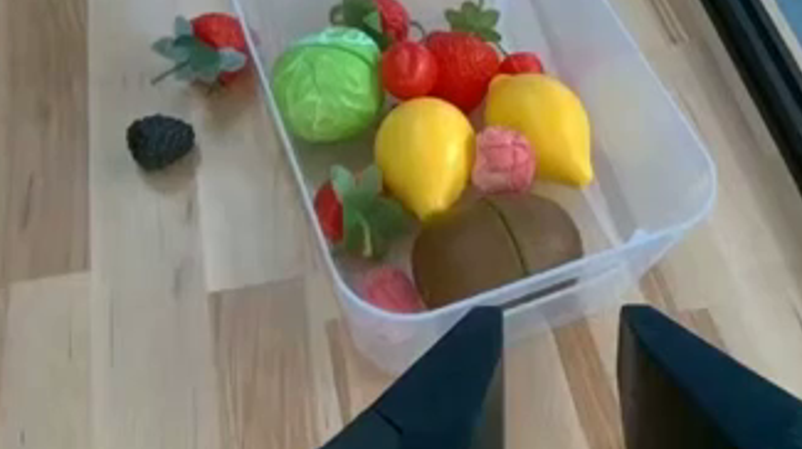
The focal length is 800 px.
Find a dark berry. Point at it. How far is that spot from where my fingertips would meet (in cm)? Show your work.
Where the fingertips would meet: at (571, 341), depth ≈ 10.9 cm
Dark berry: at (161, 139), depth ≈ 33.6 cm
Ahead = object depth − fingertip depth = 33.6 − 10.9 = 22.7 cm
Right of the fingertips ≈ -15.0 cm
Down from the fingertips ≈ -4.6 cm
Distance = √(ahead² + right² + down²) = √(22.7² + (-15.0)² + (-4.6)²) = 27.6 cm
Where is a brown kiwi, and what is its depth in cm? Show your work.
Location: (494, 240)
Edges: (413, 268), (566, 212)
Size in pixels = √((566 − 413)² + (268 − 212)²) = 163 px
True size ≈ 6.4 cm
Depth = focal length × true size / size in pixels = 800 × 6.4 / 163 = 31.4 cm
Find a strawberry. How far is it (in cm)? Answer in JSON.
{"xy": [206, 50], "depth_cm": 35.3}
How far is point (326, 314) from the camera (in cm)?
32.2
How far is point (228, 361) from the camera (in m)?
0.308
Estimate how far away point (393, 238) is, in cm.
33.5
